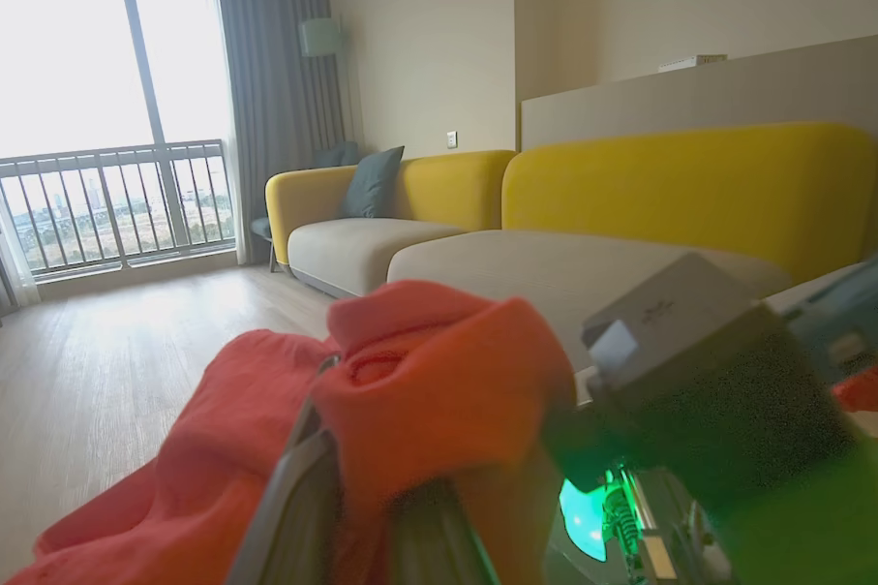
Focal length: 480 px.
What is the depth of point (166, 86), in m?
3.545
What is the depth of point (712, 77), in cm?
152.1
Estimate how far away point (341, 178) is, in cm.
301.7
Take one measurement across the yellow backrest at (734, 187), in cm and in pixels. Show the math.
Actual span ≈ 107.7 cm
Endpoints: (525, 151), (867, 211)
Span in pixels = √((867 - 525)² + (211 - 151)²) = 347 px
